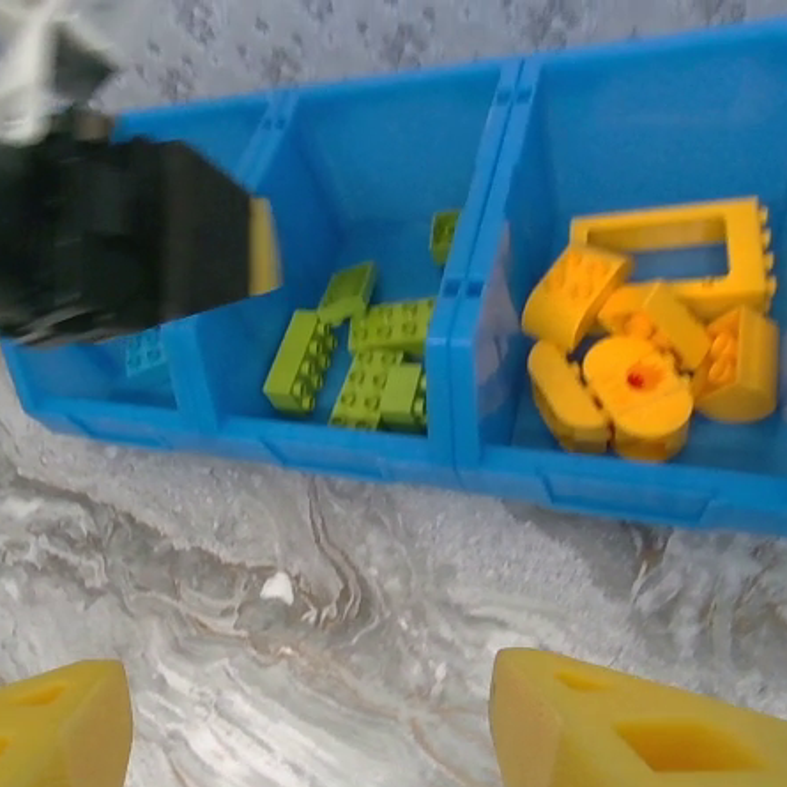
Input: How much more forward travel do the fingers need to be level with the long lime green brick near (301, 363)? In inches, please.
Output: around 13.6in
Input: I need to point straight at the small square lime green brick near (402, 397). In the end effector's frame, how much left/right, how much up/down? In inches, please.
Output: right 2.3in, down 3.4in
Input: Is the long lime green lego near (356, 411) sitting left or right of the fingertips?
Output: right
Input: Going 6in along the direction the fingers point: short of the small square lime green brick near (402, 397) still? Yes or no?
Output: yes
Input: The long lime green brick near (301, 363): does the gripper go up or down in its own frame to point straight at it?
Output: down
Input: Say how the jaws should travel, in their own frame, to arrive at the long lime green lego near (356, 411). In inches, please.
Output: right 1.3in, down 3.9in, forward 12.3in
